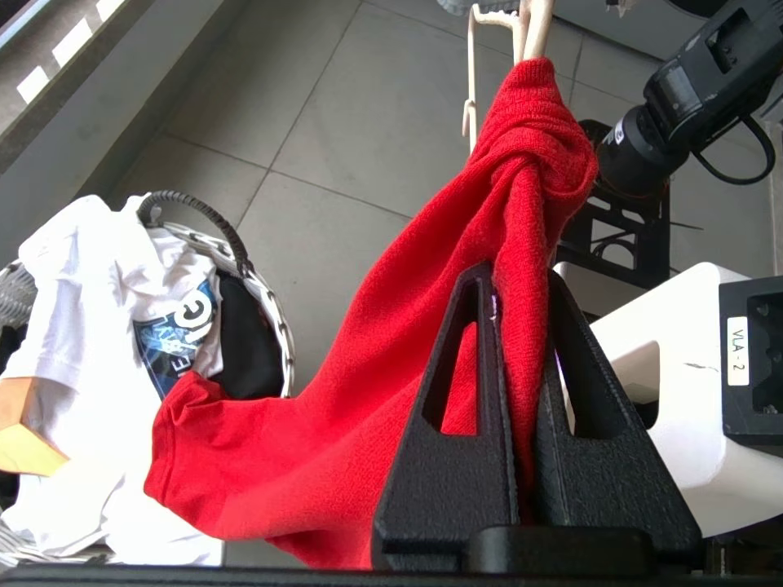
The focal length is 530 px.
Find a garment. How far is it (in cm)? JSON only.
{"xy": [117, 271], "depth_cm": 60.3}
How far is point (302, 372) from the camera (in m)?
0.951
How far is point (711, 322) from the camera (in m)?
0.313
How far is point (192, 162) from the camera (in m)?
1.062
